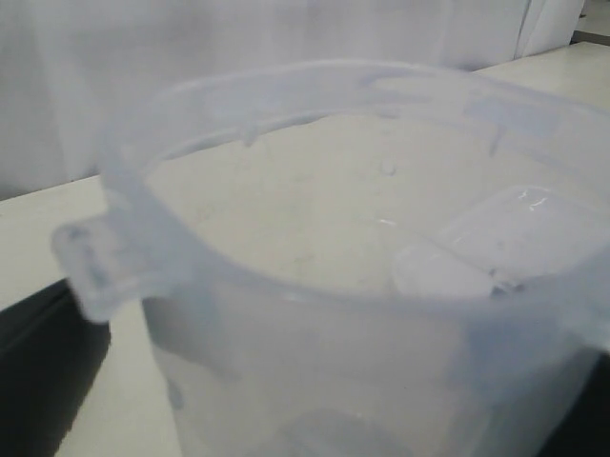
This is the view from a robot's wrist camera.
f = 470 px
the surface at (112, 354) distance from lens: 24.5 cm
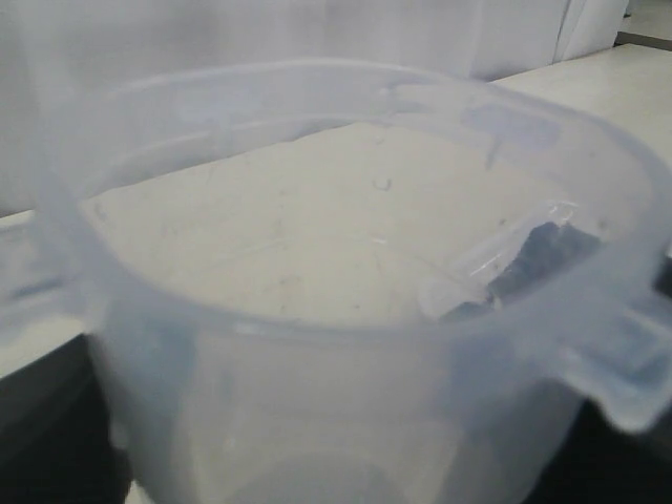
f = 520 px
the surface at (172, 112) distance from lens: 43.3 cm
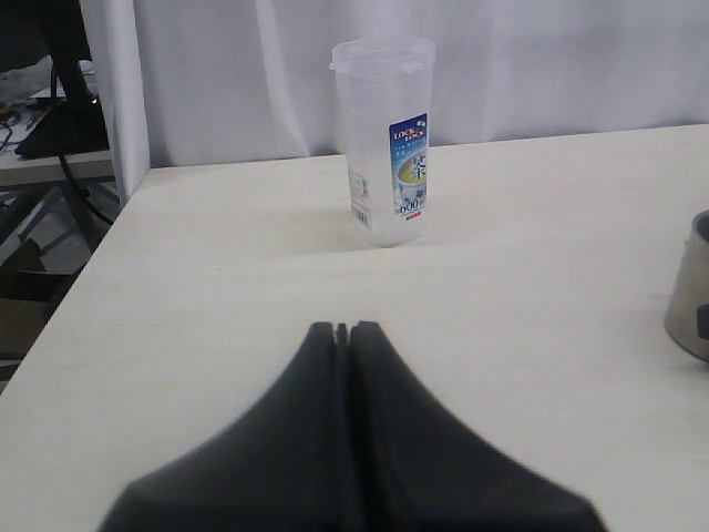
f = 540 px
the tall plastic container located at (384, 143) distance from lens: 43.8 cm
